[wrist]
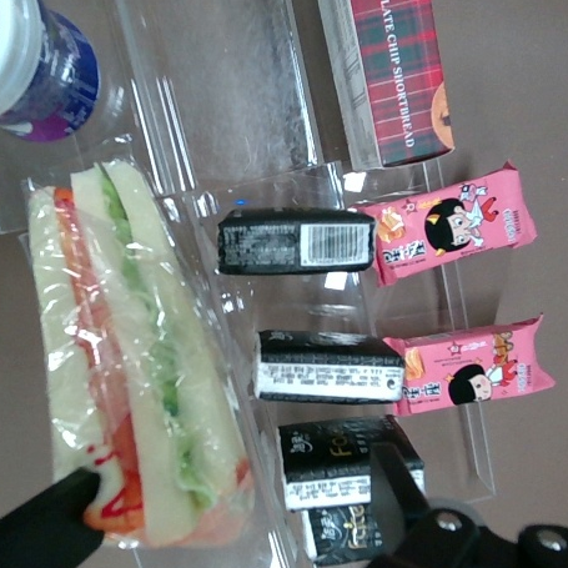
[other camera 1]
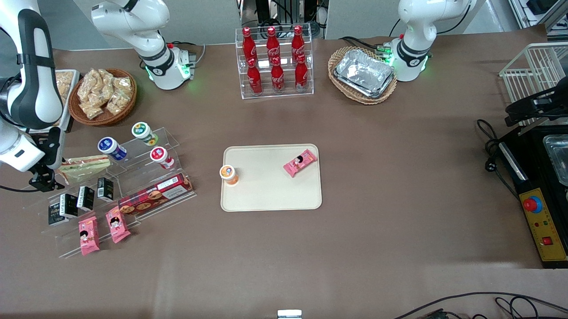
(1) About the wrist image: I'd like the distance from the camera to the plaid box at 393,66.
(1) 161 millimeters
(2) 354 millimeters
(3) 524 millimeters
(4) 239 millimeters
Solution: 4
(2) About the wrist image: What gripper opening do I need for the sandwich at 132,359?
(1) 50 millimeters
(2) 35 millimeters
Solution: 1
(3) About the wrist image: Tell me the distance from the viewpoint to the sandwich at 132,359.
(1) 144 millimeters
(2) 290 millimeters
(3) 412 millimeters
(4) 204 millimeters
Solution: 1
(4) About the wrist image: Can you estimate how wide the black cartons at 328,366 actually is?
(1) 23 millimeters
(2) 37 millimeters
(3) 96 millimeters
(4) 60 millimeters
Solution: 2
